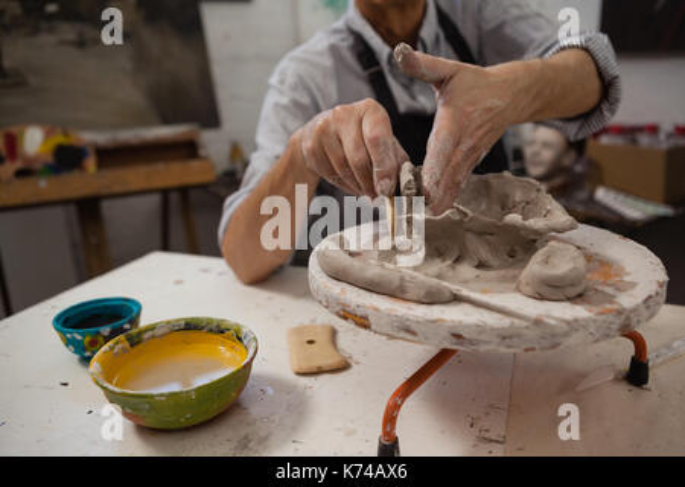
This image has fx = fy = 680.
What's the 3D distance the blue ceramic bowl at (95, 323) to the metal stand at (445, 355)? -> about 35.3cm
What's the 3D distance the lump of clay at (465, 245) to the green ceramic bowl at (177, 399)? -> about 27.1cm
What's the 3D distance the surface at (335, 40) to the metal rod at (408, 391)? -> about 52.9cm
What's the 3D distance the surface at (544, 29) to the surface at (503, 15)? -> about 5.6cm
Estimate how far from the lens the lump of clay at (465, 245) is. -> about 59.3cm
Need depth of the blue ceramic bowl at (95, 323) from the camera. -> about 66.9cm
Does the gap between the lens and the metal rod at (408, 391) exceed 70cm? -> no
